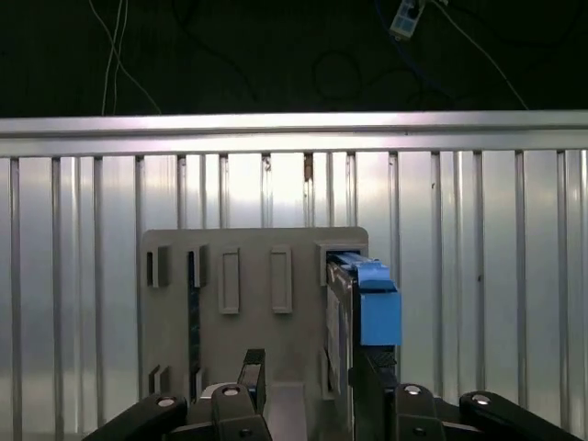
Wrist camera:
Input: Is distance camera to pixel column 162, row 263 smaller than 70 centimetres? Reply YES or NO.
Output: YES.
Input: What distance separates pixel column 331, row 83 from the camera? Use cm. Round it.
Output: 116 centimetres.
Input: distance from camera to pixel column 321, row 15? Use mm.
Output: 1164 millimetres.
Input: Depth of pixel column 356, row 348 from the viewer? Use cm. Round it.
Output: 18 centimetres.
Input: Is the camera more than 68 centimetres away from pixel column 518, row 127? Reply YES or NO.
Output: NO.
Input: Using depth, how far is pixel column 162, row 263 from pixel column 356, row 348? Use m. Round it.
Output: 0.20 metres.
